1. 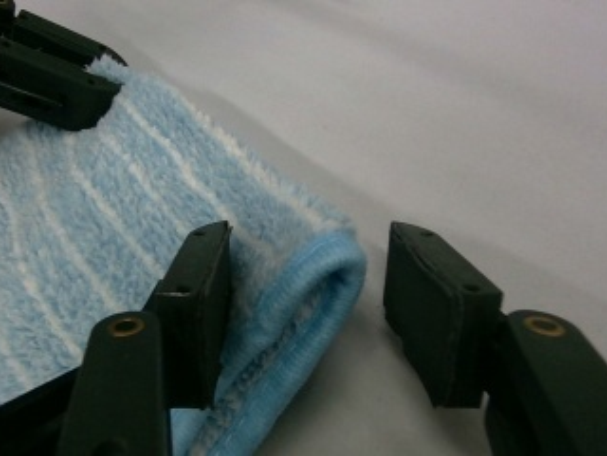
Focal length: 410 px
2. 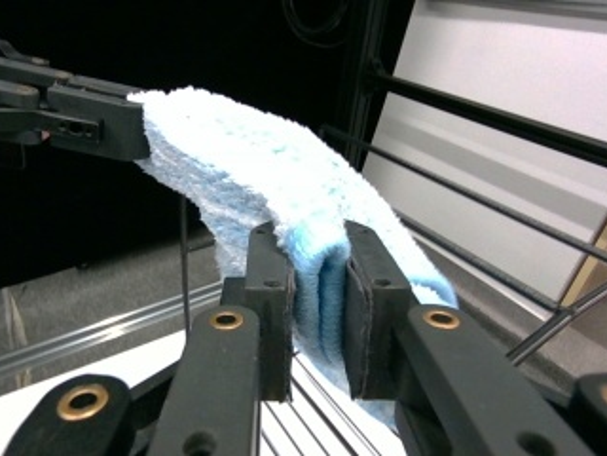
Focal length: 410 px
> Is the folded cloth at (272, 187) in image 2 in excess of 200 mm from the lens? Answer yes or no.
no
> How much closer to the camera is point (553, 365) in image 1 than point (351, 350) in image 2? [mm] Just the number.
27
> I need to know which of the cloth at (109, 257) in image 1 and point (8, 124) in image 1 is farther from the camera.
point (8, 124) in image 1
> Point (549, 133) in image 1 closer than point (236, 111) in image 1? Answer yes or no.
yes
